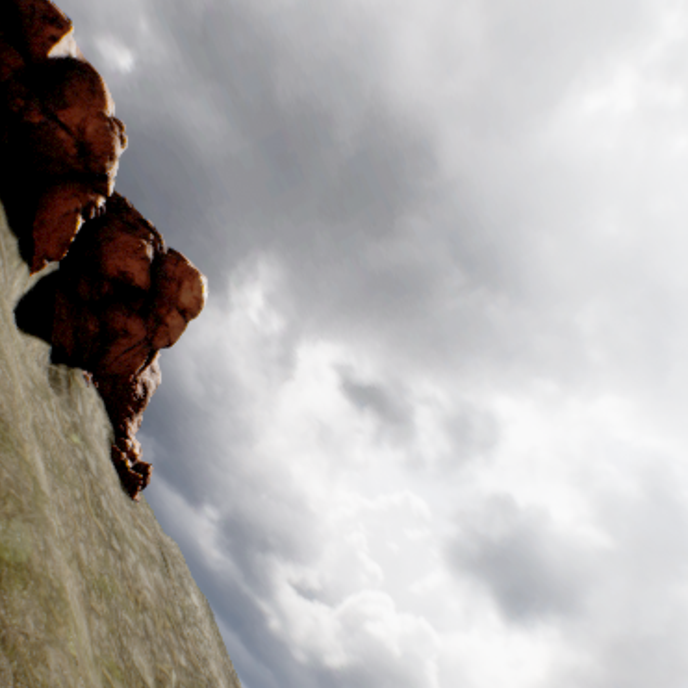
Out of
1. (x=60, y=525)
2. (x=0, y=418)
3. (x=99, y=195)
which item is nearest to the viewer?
(x=0, y=418)

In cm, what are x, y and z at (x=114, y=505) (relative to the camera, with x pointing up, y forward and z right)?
(-699, 2425, -1001)

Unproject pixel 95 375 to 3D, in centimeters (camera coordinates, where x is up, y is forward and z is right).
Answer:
(-171, 2924, -1280)

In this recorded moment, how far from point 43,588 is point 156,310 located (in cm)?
2010

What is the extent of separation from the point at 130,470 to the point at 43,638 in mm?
18084

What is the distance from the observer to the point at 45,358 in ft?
75.3

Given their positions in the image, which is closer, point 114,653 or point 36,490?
point 36,490

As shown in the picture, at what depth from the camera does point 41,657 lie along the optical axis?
10.8 m

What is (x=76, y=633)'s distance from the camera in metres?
13.9

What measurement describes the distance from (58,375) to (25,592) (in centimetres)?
1451

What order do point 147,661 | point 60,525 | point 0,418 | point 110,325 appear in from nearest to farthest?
point 0,418, point 60,525, point 147,661, point 110,325

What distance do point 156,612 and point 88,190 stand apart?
17.3 metres

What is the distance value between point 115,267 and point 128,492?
36.5ft

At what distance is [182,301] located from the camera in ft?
103

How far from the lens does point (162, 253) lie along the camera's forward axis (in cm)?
3191

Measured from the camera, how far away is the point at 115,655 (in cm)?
1800

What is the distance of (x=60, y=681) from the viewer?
11040 millimetres

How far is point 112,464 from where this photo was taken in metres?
27.6

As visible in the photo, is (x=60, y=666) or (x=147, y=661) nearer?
(x=60, y=666)

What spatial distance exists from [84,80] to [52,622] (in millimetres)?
19161

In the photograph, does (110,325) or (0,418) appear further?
(110,325)

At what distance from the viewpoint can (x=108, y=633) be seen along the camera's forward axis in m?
18.2

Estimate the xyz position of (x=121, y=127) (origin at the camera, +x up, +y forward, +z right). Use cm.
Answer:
(812, 2282, -864)
